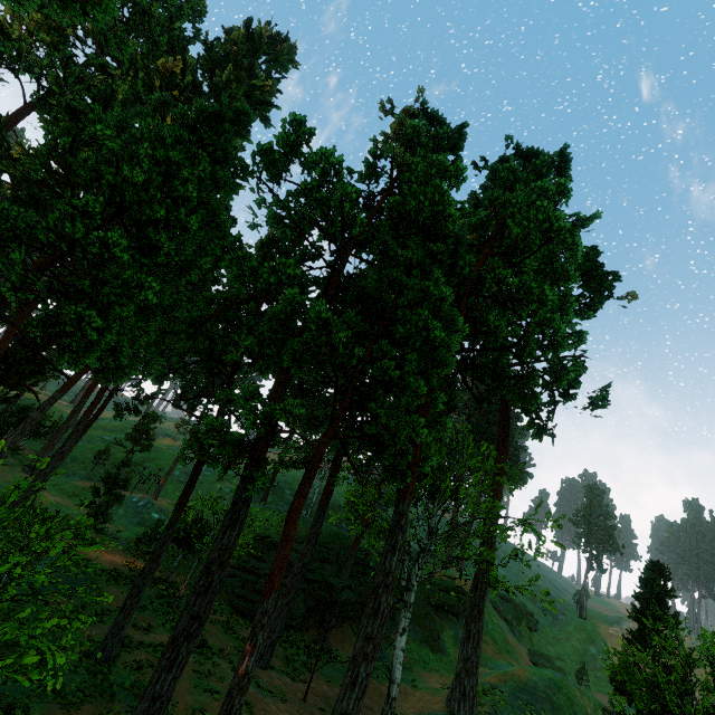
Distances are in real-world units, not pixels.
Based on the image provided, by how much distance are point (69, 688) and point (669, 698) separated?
77.2ft

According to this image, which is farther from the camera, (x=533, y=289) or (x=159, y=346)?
(x=533, y=289)

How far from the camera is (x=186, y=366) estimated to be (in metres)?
19.7

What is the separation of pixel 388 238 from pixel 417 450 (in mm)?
11294

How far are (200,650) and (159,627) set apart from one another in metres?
2.74

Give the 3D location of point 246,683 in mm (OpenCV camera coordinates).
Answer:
(-3022, 8853, 9719)

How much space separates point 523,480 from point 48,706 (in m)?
66.3

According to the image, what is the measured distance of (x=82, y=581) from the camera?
20.6 meters

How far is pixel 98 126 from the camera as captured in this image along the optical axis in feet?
32.8

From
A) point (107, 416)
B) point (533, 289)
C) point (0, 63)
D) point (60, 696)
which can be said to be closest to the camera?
point (60, 696)

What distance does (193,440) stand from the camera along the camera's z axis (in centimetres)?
1503

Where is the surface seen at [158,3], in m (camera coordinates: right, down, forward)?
(-22.85, -40.52, 40.97)

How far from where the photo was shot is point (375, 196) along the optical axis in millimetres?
25062

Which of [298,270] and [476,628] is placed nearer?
[298,270]

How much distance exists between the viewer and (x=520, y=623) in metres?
49.9

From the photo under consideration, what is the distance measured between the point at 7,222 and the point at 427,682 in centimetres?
3986

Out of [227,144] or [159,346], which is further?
[159,346]

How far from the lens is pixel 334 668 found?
23875mm

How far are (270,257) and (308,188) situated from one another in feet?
22.4

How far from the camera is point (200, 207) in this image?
14586 millimetres

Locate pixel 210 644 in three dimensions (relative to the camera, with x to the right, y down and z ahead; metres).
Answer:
(-8.32, 16.22, 20.23)

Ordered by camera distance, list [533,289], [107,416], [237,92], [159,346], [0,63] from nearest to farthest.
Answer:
[159,346], [533,289], [0,63], [237,92], [107,416]

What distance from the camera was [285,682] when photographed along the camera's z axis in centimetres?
2002
